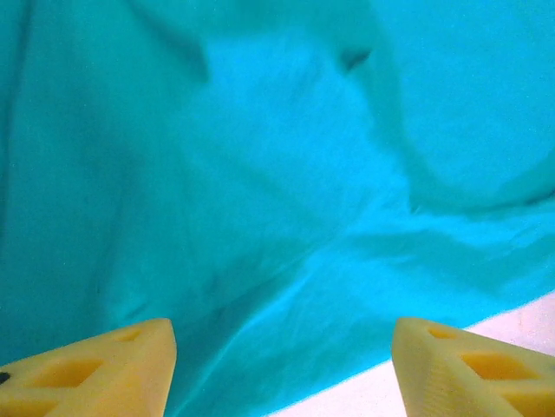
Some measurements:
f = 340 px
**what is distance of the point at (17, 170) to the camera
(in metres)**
About 0.107 metres.

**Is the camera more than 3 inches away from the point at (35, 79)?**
Yes.

